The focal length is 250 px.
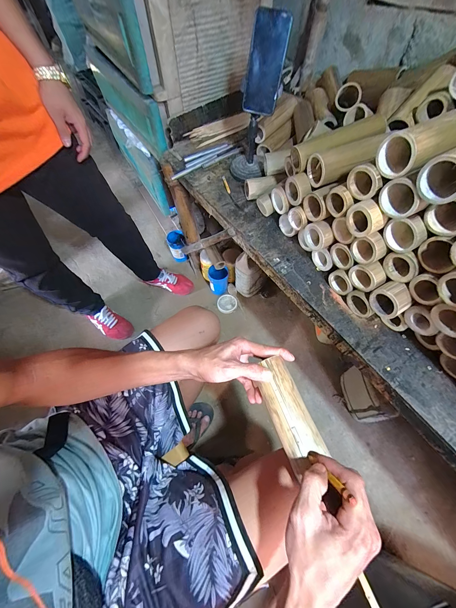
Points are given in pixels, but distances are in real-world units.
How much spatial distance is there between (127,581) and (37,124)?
77.3 cm

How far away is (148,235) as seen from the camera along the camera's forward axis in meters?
1.35

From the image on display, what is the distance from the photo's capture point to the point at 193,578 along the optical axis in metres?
0.31

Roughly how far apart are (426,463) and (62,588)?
1.02 meters

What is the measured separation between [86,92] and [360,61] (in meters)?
2.24

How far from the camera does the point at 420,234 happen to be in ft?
1.18

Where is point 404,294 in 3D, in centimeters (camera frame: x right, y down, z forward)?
(28.7, -1.6, 40.2)

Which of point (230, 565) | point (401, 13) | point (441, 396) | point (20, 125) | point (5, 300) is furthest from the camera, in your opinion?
point (5, 300)

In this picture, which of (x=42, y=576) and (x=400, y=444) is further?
(x=400, y=444)

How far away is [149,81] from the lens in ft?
2.25

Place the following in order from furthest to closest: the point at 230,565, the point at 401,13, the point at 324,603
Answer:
the point at 401,13, the point at 230,565, the point at 324,603

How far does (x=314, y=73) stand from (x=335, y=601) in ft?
4.20

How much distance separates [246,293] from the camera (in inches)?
43.37

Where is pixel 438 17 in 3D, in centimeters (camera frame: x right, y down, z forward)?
(54.8, -74.6, 64.3)

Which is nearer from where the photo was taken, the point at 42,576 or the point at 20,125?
the point at 42,576

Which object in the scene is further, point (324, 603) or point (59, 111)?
point (59, 111)

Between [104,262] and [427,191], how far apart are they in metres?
1.32

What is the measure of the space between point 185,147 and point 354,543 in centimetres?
95.2

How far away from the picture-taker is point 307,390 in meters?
0.93

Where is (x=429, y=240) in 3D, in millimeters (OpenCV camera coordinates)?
(294, -92, 360)

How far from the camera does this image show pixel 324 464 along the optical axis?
11.11 inches

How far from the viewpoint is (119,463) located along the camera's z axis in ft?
1.37

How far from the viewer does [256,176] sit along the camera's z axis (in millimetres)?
680
